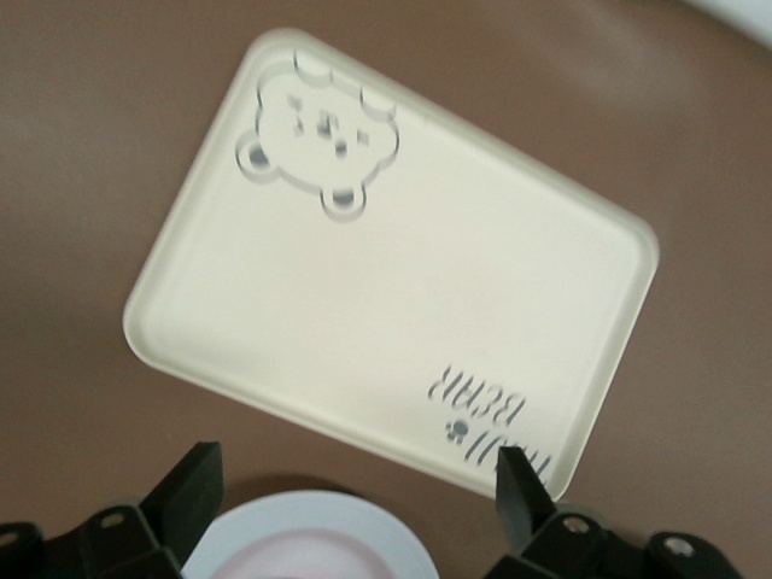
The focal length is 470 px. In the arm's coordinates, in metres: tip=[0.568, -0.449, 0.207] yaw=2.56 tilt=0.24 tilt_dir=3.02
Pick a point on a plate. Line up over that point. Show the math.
Plate: pixel (302, 533)
Where the gripper would land: (322, 380)
Error right in the image ≈ -0.019 m
Error up in the image ≈ -0.112 m
Image right, in the arm's axes = (cos(yaw), sin(yaw)) = (cos(2.56), sin(2.56)) = (-0.836, 0.549)
Image up, in the arm's axes = (-sin(yaw), cos(yaw)) = (-0.549, -0.836)
Move = error right × image right + error up × image up = -0.019 × (-0.836, 0.549) + (-0.112) × (-0.549, -0.836) = (0.077, 0.083) m
Goal = tip + move = (0.568, -0.449) + (0.077, 0.083) = (0.645, -0.366) m
Length of the move = √(0.077² + 0.083²) = 0.113 m
Lined up before the move (within 0.02 m)? 0.113 ≥ 0.02, so no
